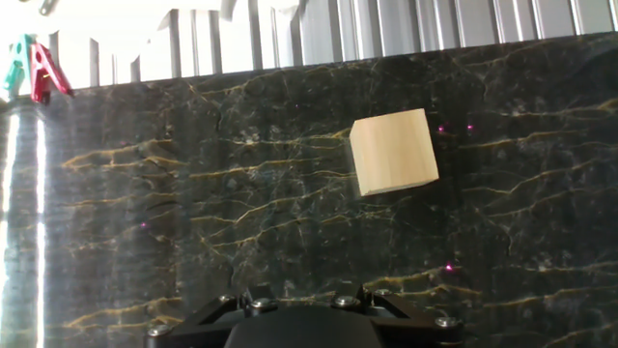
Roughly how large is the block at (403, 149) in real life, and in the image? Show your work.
Real size ≈ 7.2 cm
Opposite edges: (353, 159), (431, 144)
Apparent size = √((431 - 353)² + (159 - 144)²) = 79 px
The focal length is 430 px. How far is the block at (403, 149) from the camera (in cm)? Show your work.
Depth = focal length · real size / apparent size = 430 · 7.2 / 79 = 39.2 cm
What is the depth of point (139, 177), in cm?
41.2
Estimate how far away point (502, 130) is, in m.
0.418
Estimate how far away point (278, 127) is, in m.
0.418
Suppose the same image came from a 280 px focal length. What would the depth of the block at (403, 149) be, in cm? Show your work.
Depth = focal length · real size / apparent size = 280 · 7.2 / 79 = 25.5 cm
